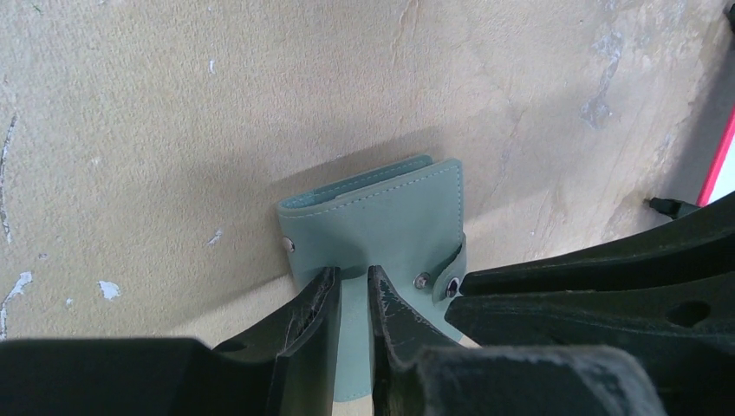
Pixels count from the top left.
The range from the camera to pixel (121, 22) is 0.104 meters.
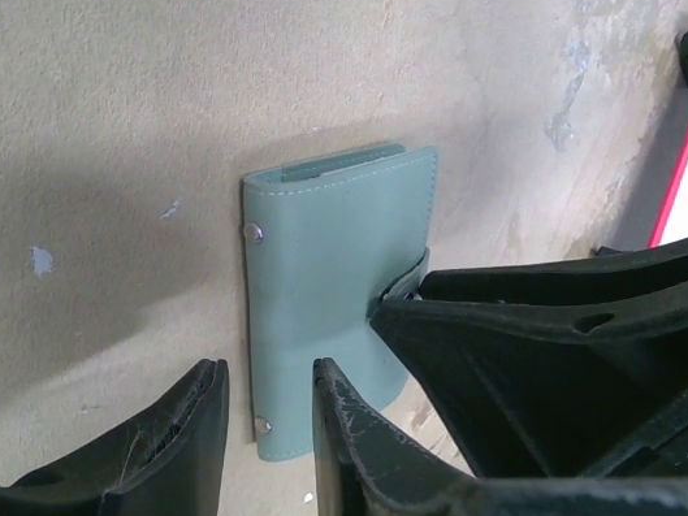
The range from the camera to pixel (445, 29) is 0.216 meters.
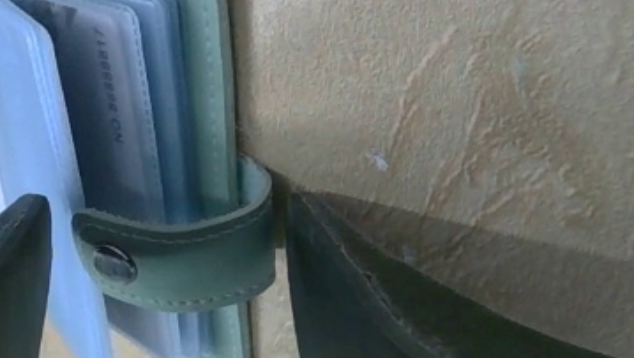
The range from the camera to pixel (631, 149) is 0.118 meters.
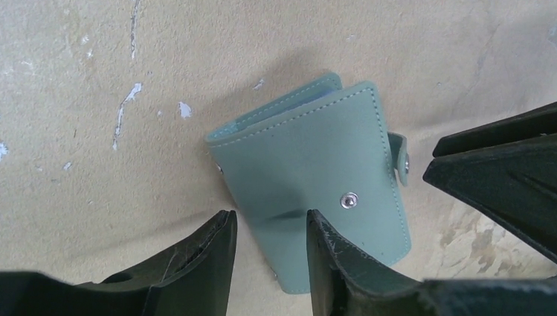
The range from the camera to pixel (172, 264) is 0.081 meters.
